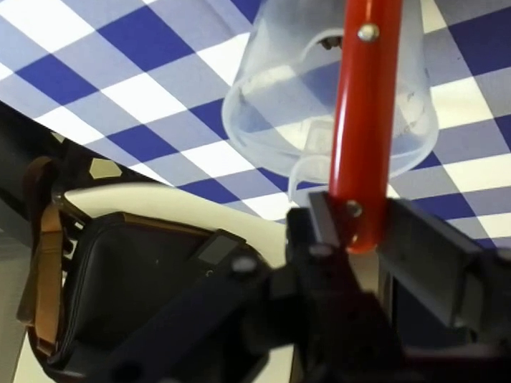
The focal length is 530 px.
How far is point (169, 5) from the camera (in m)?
0.284
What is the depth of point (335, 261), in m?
0.124
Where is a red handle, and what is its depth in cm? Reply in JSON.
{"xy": [359, 172], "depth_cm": 15.6}
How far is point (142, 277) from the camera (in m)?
1.027
